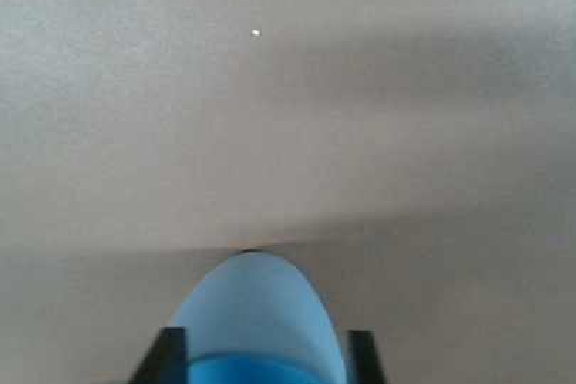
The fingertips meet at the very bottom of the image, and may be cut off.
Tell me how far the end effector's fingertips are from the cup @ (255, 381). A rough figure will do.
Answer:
Around 6 mm.
